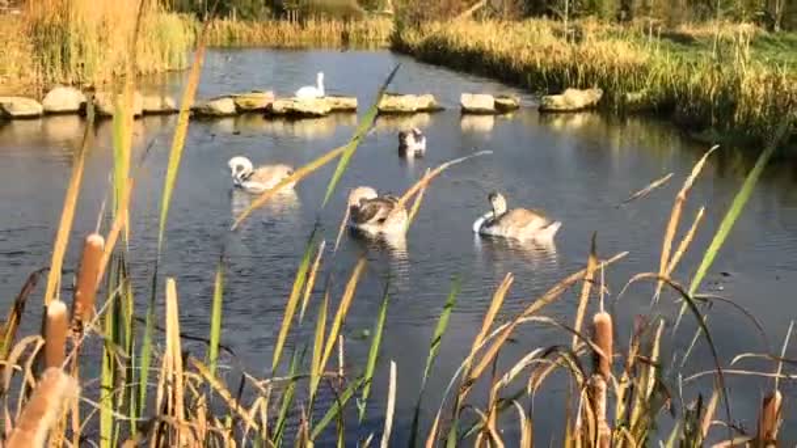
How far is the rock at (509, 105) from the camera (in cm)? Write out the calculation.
Edge pixels: (494, 104), (520, 104)
Actual size ~ 28.5 cm
Size in the image = 520 - 494 = 26 px
Focal length ~ 1320 px
Depth = focal length * actual size / size in the image = 1320 * 28.5 / 26 = 1446.9 cm
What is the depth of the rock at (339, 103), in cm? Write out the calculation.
Edge pixels: (325, 100), (357, 101)
Actual size ~ 34.3 cm
Size in the image = sqrt((357 - 325)**2 + (101 - 100)**2) = 32 px
Depth = focal length * actual size / size in the image = 1320 * 34.3 / 32 = 1414.9 cm
